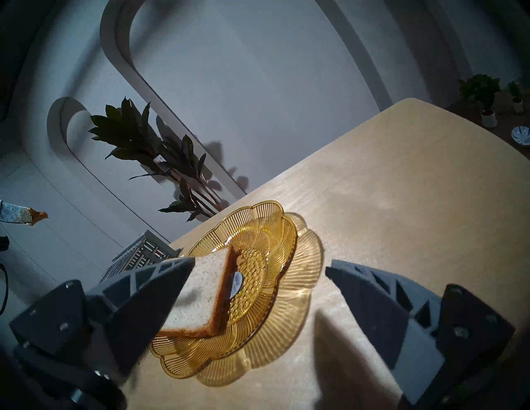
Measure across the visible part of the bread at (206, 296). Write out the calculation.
True size ≈ 11.9 cm
Endpoints: (187, 336), (231, 246)
Size in pixels = √((231 − 187)² + (336 − 246)²) = 100 px
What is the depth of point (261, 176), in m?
1.856
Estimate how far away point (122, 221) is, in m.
2.108
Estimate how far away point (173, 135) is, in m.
1.502
